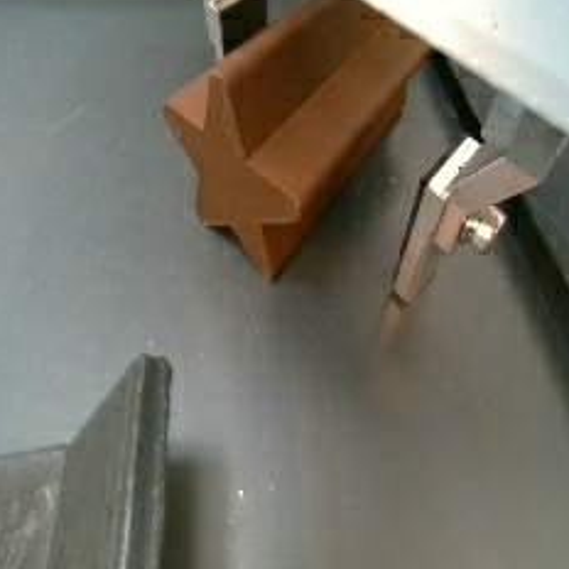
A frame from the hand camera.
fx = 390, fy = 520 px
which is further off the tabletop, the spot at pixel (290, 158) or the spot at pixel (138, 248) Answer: the spot at pixel (290, 158)
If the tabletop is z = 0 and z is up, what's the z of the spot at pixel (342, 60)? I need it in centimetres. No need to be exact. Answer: around 4 centimetres
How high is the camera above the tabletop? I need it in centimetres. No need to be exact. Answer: around 11 centimetres
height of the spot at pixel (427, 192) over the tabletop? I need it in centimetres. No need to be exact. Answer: around 3 centimetres
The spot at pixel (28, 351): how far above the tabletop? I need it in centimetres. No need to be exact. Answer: around 0 centimetres
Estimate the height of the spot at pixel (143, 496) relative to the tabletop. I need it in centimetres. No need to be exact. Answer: around 4 centimetres
